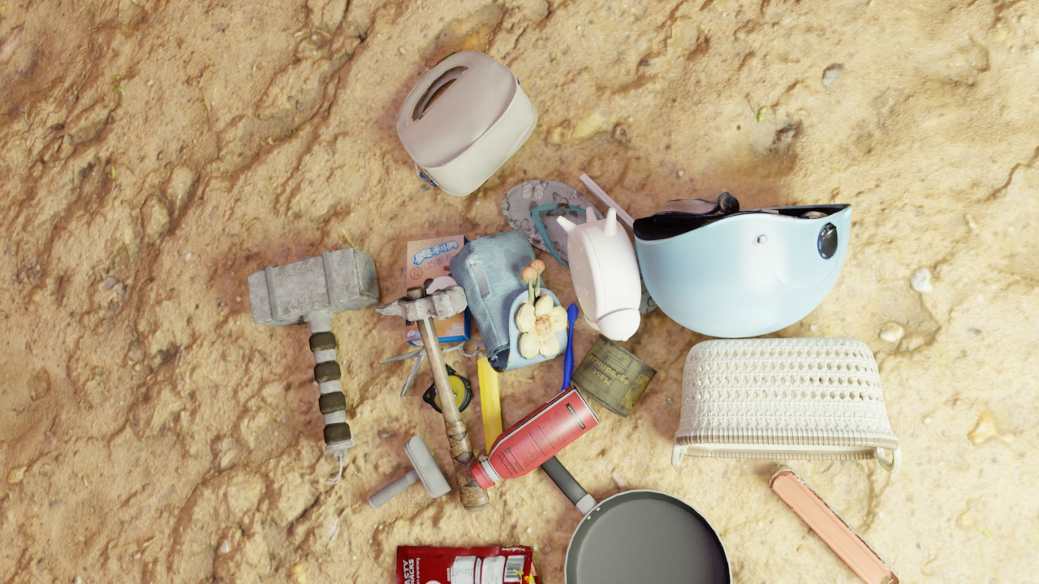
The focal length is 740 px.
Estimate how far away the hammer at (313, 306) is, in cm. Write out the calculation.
Opposite edges: (279, 266), (337, 482)
True size across the line of sight ≈ 32.1 cm
Apparent size = √((337 − 279)² + (482 − 266)²) = 224 px
Distance = focal length × true size ÷ apparent size = 740 × 32.1 ÷ 224 = 106.0 cm
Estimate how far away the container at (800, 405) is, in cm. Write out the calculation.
Opposite edges: (674, 437), (899, 441)
True size across the line of sight ≈ 26.4 cm
Apparent size = √((899 − 674)² + (441 − 437)²) = 225 px
Distance = focal length × true size ÷ apparent size = 740 × 26.4 ÷ 225 = 86.8 cm
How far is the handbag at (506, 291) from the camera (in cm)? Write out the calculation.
Opposite edges: (482, 236), (534, 364)
True size across the line of sight ≈ 18.3 cm
Apparent size = √((534 − 482)² + (364 − 236)²) = 138 px
Distance = focal length × true size ÷ apparent size = 740 × 18.3 ÷ 138 = 98.1 cm
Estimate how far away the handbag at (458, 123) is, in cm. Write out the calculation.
Opposite edges: (416, 167), (513, 73)
True size across the line of sight ≈ 19.5 cm
Apparent size = √((513 − 416)² + (167 − 73)²) = 135 px
Distance = focal length × true size ÷ apparent size = 740 × 19.5 ÷ 135 = 106.9 cm
